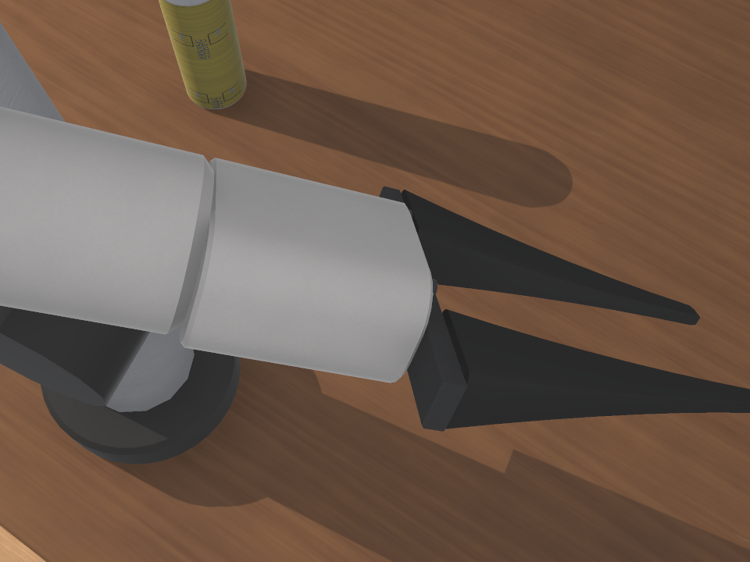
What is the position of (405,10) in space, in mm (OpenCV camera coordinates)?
(28, -252, 793)

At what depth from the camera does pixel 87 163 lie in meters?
0.184

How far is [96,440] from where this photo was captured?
1.917 ft

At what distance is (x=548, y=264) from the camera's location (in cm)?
25.9

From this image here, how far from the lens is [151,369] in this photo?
0.543 metres

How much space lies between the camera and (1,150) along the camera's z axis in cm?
17.8

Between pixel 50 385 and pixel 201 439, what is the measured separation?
0.480 ft

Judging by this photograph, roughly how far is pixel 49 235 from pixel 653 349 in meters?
0.555

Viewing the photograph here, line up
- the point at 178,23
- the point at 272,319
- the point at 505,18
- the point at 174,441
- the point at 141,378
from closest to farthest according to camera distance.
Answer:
the point at 272,319 → the point at 141,378 → the point at 174,441 → the point at 178,23 → the point at 505,18

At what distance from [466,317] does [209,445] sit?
44.8 centimetres

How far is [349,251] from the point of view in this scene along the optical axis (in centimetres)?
19.9

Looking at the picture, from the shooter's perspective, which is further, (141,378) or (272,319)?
(141,378)

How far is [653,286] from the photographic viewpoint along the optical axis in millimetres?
676

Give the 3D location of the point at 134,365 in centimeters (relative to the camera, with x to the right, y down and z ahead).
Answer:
(-14.8, 5.2, 52.5)

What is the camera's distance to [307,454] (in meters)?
0.617

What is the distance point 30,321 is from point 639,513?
0.425 m

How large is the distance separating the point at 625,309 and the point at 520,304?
40.6cm

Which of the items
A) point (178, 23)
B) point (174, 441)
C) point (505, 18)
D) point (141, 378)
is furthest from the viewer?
point (505, 18)

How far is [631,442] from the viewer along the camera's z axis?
2.042 feet

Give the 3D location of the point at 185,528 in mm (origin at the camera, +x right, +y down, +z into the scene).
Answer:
(-132, 172, 594)

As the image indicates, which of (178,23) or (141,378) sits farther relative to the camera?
(178,23)

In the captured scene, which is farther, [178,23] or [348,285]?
[178,23]

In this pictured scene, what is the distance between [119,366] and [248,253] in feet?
0.963
